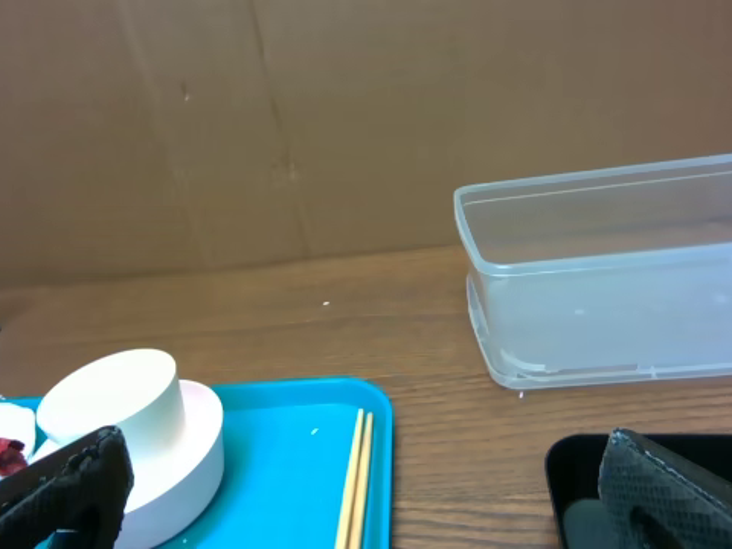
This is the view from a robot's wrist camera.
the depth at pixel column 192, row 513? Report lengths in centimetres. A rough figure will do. Looks like 29 centimetres.
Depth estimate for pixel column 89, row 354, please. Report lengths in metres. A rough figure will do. 0.52 metres from the camera.
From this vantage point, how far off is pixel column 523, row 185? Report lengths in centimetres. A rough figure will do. That's 46 centimetres.
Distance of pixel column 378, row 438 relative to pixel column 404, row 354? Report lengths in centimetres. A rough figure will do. Roughly 11 centimetres in a straight line.
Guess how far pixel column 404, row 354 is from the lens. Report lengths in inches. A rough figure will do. That's 17 inches.
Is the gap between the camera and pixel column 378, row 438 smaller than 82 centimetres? Yes
